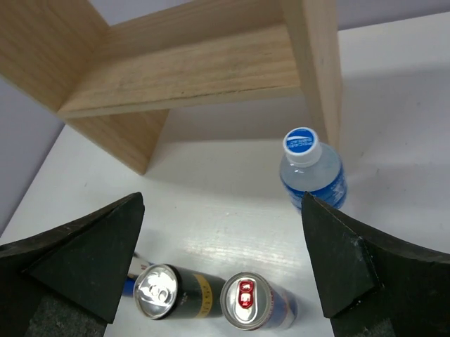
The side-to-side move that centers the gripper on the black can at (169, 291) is 5.7 centimetres left.
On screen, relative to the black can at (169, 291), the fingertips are higher.
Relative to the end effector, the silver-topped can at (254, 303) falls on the right.
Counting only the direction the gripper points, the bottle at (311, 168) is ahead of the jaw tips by 7.8 centimetres.
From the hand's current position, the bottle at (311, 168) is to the right.
